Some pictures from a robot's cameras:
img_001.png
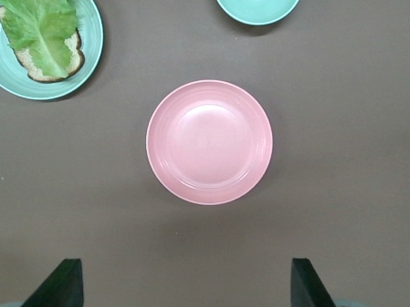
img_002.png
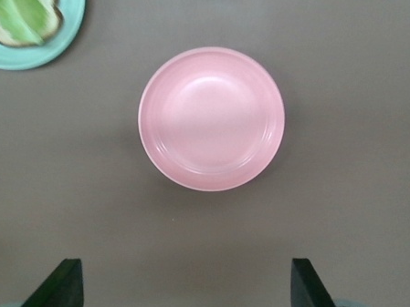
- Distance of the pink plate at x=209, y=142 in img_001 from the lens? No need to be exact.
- That's 58 cm.
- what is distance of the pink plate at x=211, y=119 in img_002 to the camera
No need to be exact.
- About 50 cm.
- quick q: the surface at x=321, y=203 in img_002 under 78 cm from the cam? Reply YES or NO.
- YES
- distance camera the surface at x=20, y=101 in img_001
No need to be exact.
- Roughly 57 cm from the viewpoint.
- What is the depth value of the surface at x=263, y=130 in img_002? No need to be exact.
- The surface at x=263, y=130 in img_002 sits about 49 cm away.
